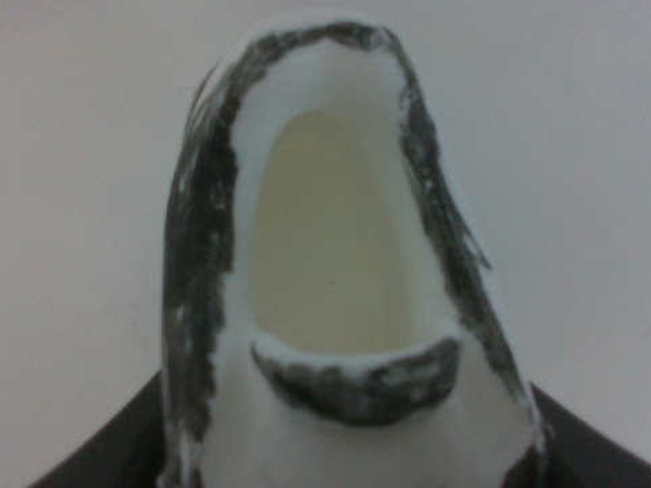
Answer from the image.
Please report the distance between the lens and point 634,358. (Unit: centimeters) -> 21.2
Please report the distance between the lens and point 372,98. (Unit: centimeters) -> 13.0
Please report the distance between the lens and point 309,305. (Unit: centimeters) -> 12.1
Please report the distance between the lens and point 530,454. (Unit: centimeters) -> 8.5
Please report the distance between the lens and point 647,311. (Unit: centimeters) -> 21.4
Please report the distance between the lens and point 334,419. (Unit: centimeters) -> 5.9
